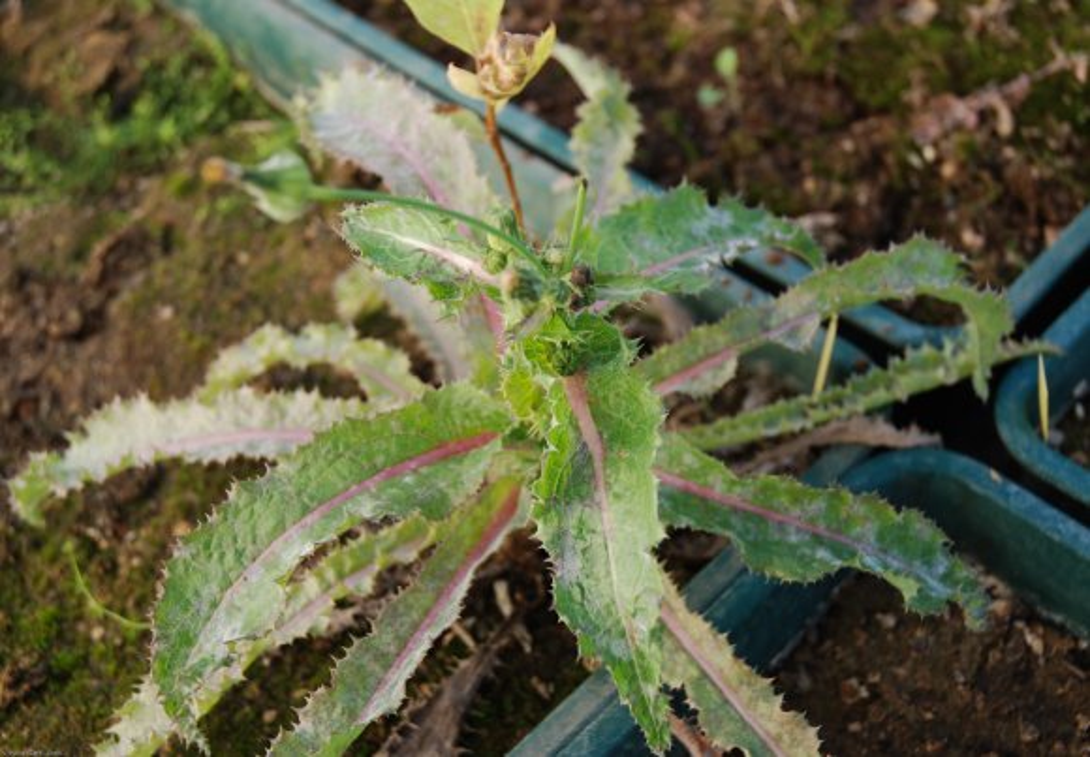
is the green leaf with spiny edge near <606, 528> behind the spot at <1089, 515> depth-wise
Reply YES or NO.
NO
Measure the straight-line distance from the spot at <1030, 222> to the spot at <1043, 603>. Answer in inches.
7.1in
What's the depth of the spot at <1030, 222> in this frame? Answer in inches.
28.3in
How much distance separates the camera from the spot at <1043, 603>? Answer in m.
0.612m
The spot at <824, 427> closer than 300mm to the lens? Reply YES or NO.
NO
